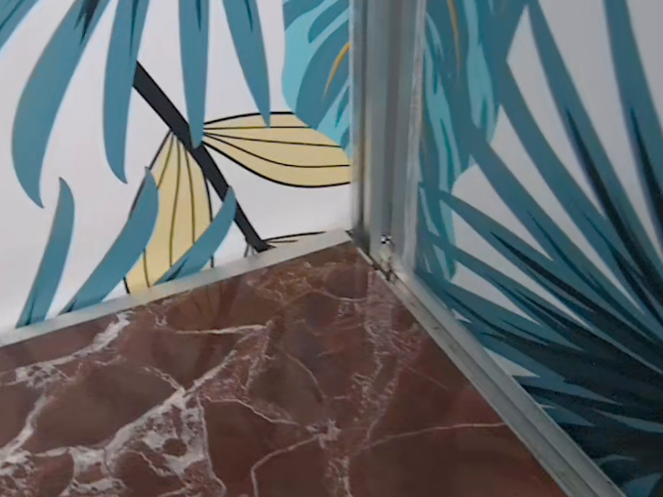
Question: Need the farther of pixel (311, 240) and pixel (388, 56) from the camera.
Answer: pixel (311, 240)

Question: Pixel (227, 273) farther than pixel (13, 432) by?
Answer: 13.0 centimetres

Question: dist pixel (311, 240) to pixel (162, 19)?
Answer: 20.7 centimetres

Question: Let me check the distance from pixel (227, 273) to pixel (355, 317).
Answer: 10.6 centimetres

